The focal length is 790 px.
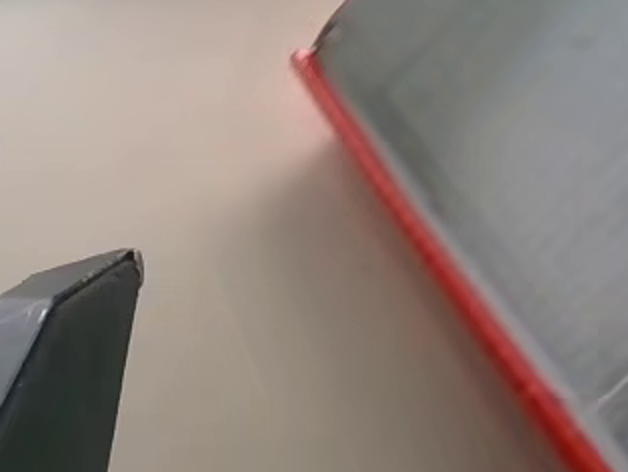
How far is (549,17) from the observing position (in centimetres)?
17.9

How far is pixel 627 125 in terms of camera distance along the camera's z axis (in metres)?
0.158

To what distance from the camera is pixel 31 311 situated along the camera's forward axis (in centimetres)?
7.6

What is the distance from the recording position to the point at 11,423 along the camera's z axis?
0.214ft

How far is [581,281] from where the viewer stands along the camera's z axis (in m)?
0.150

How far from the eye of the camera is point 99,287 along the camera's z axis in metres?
0.087

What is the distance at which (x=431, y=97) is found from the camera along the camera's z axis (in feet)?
0.622

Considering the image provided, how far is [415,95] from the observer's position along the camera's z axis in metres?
0.192

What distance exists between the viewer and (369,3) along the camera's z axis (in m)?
0.208
